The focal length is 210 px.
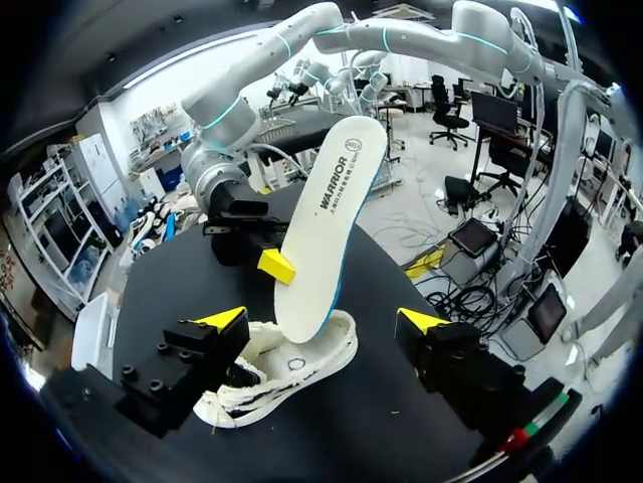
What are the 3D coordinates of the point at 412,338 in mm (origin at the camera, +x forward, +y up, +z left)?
(79, -44, -39)

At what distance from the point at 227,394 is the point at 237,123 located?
1.450 ft

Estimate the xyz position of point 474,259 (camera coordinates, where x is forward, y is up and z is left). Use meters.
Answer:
(0.800, -0.103, -0.699)

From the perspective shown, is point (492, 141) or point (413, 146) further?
point (413, 146)

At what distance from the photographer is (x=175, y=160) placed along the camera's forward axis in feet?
10.488

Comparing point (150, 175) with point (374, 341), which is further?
point (150, 175)

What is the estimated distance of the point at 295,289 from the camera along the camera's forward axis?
220 mm

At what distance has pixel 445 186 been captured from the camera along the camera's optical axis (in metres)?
1.715

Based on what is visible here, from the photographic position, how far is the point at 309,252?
0.685 feet

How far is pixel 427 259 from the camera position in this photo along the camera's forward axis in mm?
1223

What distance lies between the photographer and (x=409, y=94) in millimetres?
4216

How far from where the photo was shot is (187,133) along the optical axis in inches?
122.63

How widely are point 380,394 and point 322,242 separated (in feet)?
0.691

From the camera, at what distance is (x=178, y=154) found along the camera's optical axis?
124.98 inches

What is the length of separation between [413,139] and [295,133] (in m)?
2.569

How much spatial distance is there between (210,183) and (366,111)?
1739 mm

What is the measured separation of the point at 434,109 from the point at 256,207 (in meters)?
6.099

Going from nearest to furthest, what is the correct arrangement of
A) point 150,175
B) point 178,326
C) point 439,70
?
point 178,326
point 150,175
point 439,70

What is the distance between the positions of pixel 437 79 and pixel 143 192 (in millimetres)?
4992

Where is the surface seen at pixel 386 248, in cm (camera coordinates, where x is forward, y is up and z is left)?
(141.8, -7.7, -43.1)

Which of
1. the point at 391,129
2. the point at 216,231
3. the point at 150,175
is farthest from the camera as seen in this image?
the point at 150,175

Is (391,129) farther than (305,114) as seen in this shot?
Yes

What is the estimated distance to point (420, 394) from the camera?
19.5cm
